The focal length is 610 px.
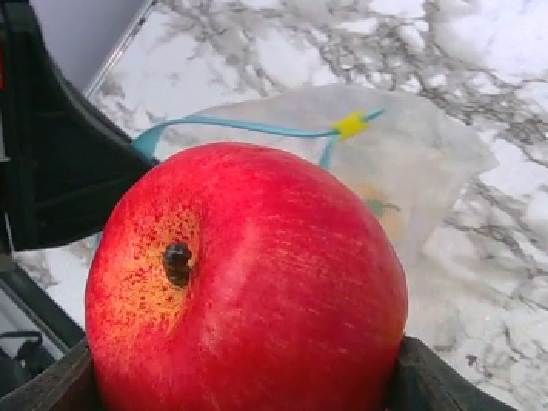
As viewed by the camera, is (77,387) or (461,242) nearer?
(77,387)

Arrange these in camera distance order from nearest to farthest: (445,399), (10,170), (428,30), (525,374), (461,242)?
(445,399), (10,170), (525,374), (461,242), (428,30)

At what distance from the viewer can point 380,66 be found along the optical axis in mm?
590

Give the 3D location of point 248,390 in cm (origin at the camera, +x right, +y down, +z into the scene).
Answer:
(-0.5, 3.4, 10.7)

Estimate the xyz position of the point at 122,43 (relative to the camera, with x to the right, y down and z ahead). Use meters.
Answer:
(-0.181, -0.192, 0.750)

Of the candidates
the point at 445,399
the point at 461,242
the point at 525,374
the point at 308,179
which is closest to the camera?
the point at 445,399

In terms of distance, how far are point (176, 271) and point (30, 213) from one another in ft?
0.524

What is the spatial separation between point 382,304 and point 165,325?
4.3 cm

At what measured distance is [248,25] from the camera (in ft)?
2.197

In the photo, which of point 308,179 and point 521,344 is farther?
point 521,344

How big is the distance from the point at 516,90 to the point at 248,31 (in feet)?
0.941

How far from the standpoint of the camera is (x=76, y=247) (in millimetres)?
671

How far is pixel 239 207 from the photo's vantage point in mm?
120

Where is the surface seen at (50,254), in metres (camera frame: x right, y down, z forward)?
(-0.253, 0.056, 0.683)

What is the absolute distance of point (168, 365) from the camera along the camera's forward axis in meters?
0.110

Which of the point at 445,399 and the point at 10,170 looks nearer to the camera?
the point at 445,399

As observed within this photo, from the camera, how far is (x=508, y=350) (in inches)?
18.29

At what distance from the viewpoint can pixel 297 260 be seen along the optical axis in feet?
0.371

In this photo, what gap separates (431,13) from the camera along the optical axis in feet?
1.925

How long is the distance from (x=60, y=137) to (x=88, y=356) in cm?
15.1

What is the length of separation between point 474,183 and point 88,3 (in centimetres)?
49.5

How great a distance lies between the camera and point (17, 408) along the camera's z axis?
9.4 centimetres

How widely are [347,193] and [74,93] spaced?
173 mm
